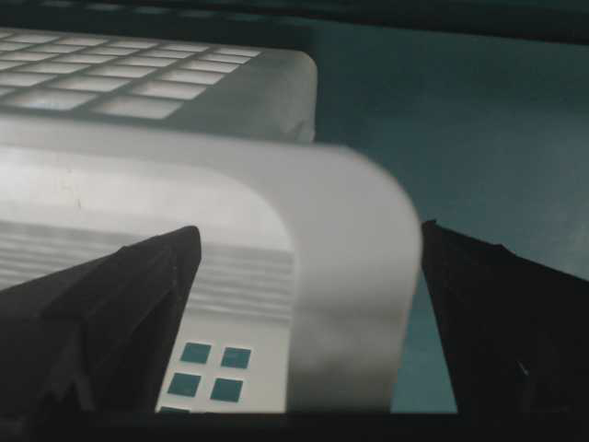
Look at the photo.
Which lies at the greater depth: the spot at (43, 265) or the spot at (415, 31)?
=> The spot at (43, 265)
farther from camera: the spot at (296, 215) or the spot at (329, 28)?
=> The spot at (329, 28)
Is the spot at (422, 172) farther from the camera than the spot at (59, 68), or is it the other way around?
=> The spot at (422, 172)
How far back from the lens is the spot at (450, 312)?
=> Roughly 142 mm
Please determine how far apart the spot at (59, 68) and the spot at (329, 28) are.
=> Roughly 88 mm
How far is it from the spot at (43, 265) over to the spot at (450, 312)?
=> Roughly 166 mm
